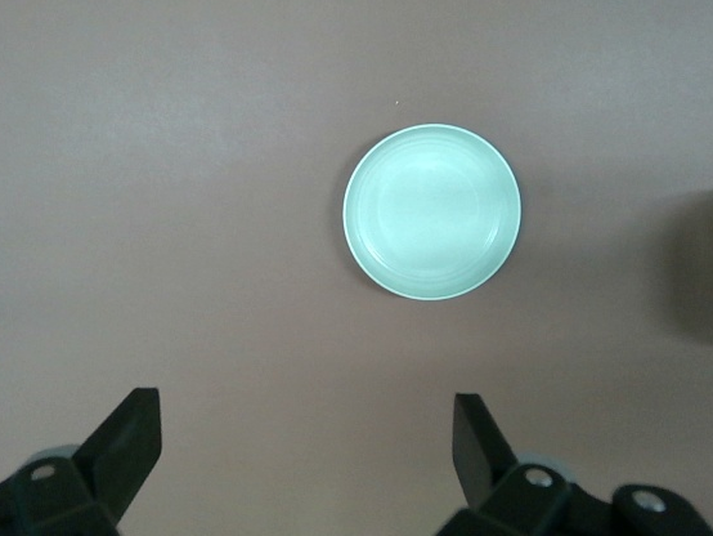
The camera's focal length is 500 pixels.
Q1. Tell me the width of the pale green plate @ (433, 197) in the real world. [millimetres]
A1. ~184mm

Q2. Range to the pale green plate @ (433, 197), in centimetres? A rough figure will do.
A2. ~54cm

